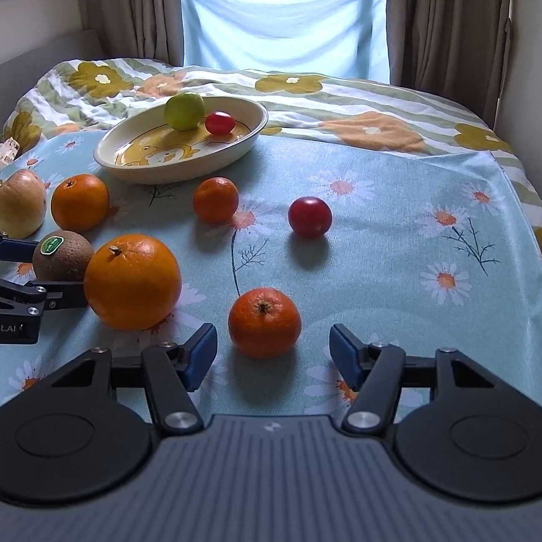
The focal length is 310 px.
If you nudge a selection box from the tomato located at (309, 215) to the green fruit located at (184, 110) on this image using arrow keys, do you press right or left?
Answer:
left
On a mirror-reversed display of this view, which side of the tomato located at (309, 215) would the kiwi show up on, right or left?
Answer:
right
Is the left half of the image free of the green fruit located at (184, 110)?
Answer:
no
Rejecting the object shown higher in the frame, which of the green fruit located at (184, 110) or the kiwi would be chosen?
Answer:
the kiwi
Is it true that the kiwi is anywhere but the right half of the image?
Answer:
yes
